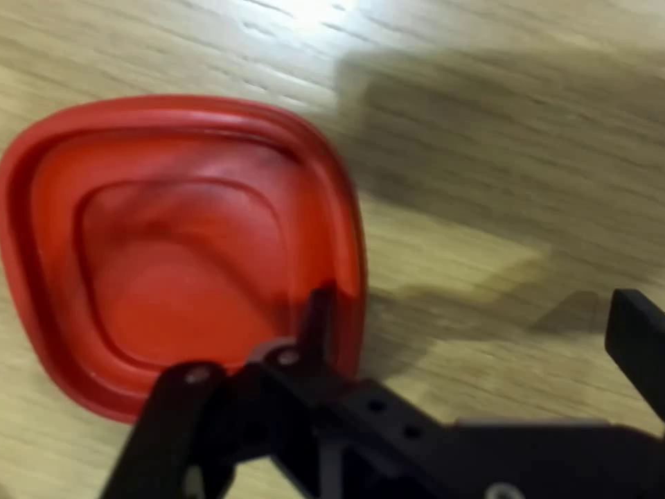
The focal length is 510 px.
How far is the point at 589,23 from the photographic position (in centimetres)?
13.6

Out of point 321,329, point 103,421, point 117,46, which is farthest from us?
point 103,421

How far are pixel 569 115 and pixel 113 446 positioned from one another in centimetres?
20.5

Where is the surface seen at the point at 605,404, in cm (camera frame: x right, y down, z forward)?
(9.9, 5.6, 17.6)

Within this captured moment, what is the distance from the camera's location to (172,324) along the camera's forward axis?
183mm

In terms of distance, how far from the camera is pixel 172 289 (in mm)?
178

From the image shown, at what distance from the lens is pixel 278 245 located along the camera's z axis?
0.167 meters

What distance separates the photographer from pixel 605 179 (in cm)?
14.9

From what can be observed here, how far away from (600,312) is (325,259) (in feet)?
0.308

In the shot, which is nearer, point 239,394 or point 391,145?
point 239,394

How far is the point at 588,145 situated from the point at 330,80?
0.260 ft

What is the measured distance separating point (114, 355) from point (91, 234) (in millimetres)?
44

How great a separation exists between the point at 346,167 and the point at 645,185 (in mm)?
92

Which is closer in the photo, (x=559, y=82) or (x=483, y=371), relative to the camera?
(x=559, y=82)

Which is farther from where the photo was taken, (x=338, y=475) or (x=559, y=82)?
(x=559, y=82)

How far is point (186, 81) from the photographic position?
0.509ft

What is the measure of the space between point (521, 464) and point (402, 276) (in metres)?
0.094

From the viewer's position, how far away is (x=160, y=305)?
0.594 ft

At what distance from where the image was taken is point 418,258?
0.166 meters

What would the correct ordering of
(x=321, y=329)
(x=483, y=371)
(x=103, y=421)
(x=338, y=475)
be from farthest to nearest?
(x=103, y=421), (x=483, y=371), (x=321, y=329), (x=338, y=475)

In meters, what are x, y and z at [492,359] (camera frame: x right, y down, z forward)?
(0.057, 0.039, 0.176)

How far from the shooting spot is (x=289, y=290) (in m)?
0.172

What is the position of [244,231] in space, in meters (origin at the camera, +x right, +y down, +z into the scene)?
(-0.028, -0.006, 0.167)
